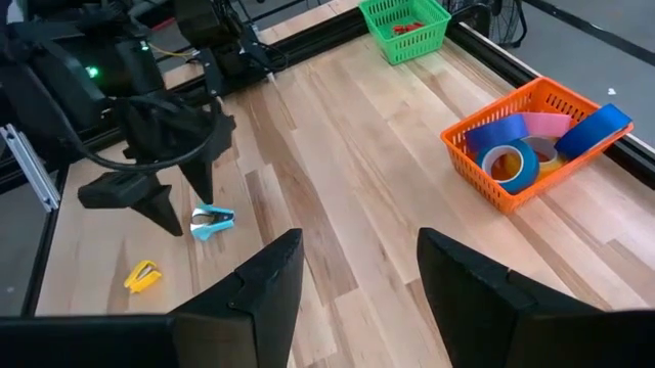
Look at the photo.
Operator: After a vertical flip (top swapped with bottom), which half of the image would the tape be in, right or left?
Robot: right
Operator: Which side of centre, left or right, is the only one the part of the orange basket located at (x=542, y=96) is present in?
Robot: right
Operator: Which side edge of the image, left or right, would the tape reach if pushed sideways along the longest route out?
Robot: left
